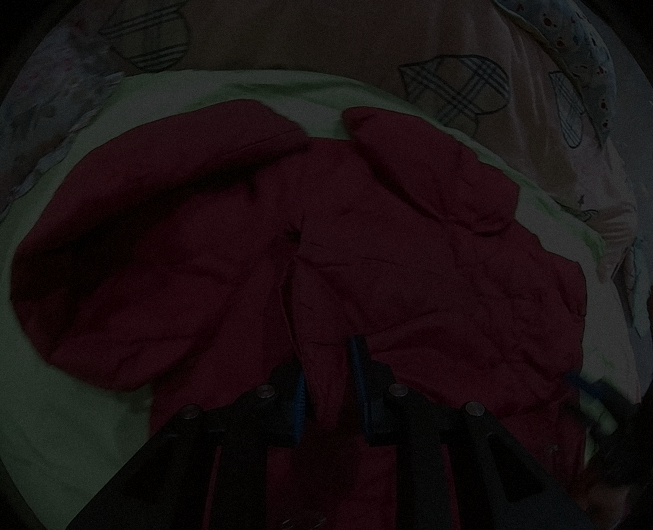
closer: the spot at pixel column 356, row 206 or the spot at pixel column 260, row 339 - The spot at pixel column 260, row 339
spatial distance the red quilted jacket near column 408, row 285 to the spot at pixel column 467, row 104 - 469mm
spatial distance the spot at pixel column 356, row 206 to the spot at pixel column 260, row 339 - 145mm
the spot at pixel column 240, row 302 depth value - 168mm
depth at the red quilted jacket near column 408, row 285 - 156mm
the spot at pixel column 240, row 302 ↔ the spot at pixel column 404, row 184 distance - 193mm
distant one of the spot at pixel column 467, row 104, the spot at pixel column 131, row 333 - The spot at pixel column 467, row 104
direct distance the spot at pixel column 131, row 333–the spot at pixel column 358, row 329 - 146mm
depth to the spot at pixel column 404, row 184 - 241mm
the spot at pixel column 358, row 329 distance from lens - 138mm
